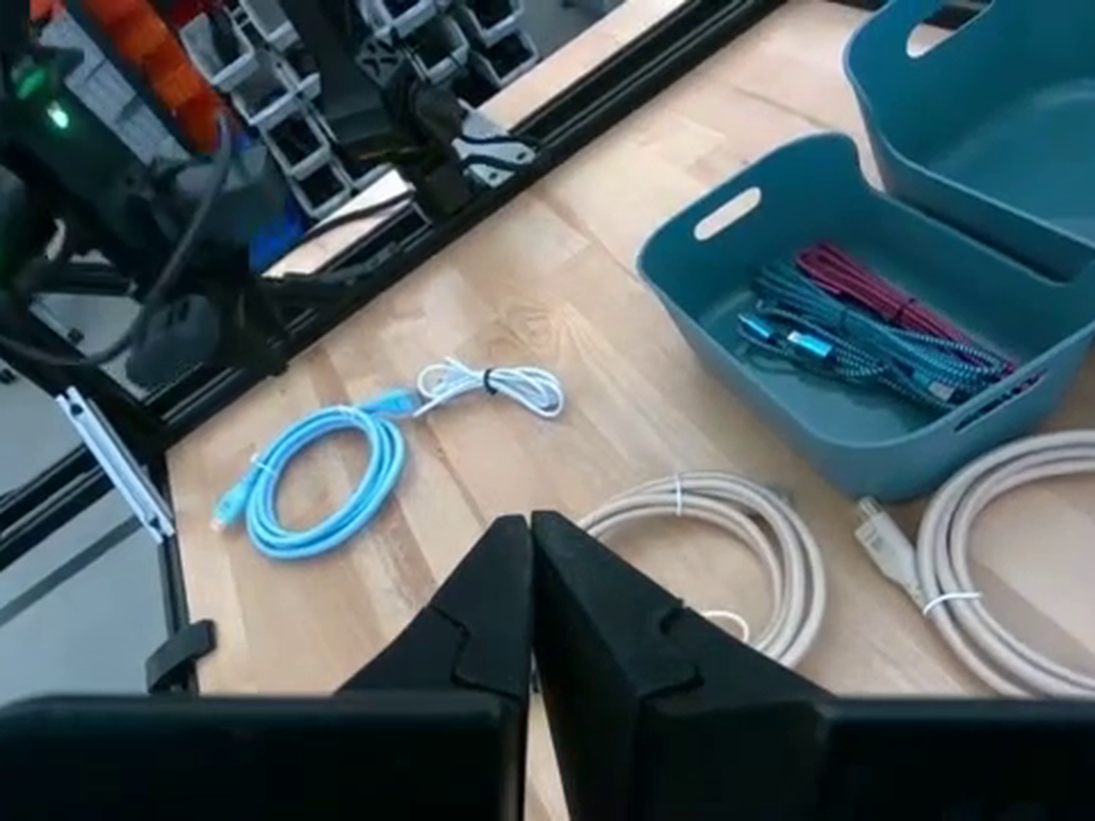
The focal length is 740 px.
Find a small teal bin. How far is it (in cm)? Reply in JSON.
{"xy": [883, 445], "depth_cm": 31.2}
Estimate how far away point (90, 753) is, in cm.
3.5
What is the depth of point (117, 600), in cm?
198.5
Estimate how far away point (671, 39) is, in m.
0.704
